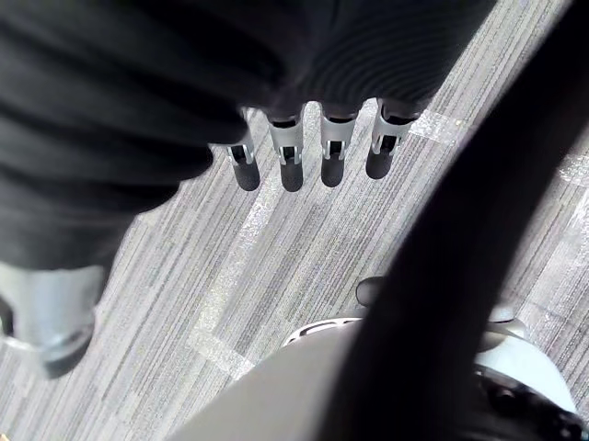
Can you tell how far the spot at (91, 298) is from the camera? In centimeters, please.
8.8 centimeters

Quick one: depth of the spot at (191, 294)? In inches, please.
27.9 inches

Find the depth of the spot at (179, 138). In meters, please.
0.062 meters

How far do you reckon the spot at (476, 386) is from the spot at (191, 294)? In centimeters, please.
68.0 centimeters

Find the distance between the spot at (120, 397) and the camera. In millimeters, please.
726 millimeters

